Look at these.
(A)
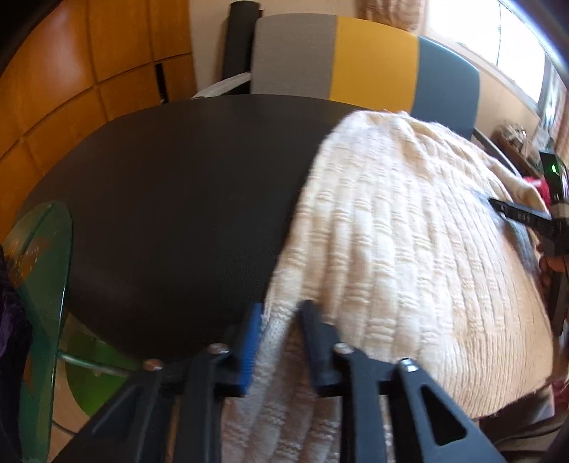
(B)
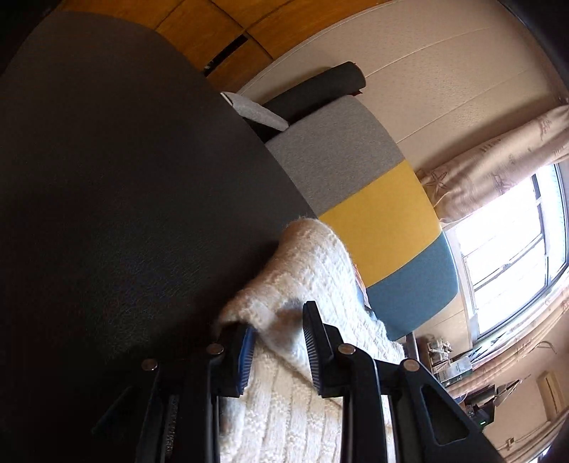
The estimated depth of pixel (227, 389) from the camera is 65 millimetres.
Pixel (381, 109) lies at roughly 880 millimetres from the camera.
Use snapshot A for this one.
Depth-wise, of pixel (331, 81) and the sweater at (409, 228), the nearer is the sweater at (409, 228).
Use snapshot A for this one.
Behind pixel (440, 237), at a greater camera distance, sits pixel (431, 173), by 44 millimetres.
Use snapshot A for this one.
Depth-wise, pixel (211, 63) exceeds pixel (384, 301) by 867 millimetres.
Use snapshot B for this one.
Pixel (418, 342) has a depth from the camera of 1225 millimetres.
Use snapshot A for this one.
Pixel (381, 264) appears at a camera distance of 115 millimetres.
